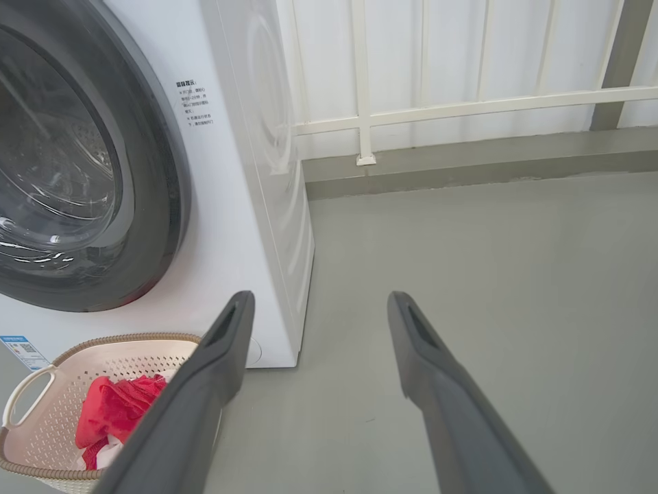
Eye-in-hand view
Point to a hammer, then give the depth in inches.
no hammer in view
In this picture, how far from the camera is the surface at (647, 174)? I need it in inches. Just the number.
45.1
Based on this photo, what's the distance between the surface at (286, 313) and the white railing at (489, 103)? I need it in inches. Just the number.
44.4
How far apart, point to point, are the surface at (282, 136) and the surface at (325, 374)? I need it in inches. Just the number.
18.0
